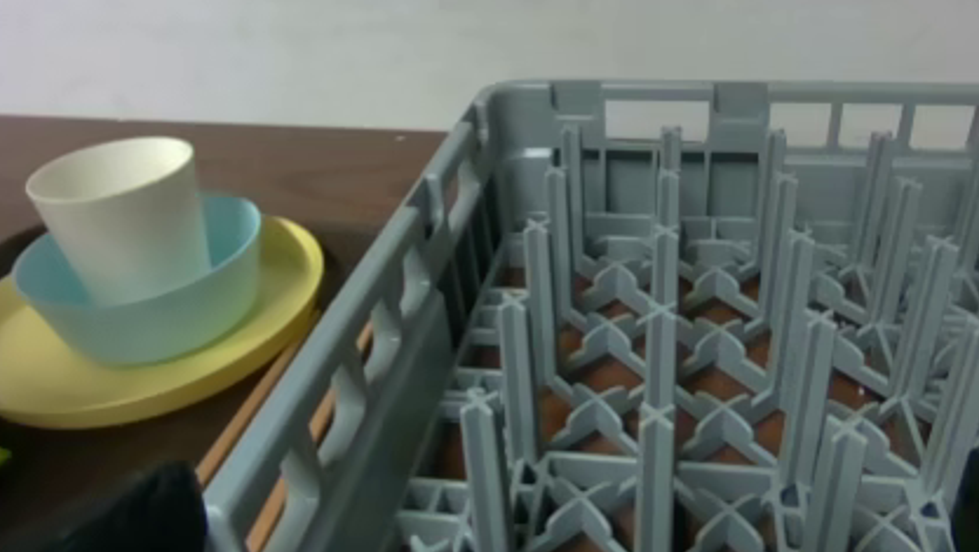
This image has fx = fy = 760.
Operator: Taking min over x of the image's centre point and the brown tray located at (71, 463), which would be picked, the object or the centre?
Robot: the object
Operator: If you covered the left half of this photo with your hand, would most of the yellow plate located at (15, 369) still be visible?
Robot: no
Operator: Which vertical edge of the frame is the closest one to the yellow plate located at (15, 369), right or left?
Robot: left
